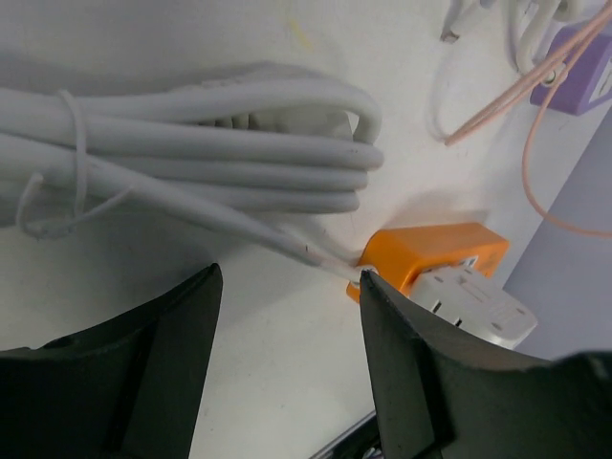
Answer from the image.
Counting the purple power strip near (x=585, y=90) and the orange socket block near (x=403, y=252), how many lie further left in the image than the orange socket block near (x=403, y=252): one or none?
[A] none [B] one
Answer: A
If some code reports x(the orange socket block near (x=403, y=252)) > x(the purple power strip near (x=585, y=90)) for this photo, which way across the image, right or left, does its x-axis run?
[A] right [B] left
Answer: B
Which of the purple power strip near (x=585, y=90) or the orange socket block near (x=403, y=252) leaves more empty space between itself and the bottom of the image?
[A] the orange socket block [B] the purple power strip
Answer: B
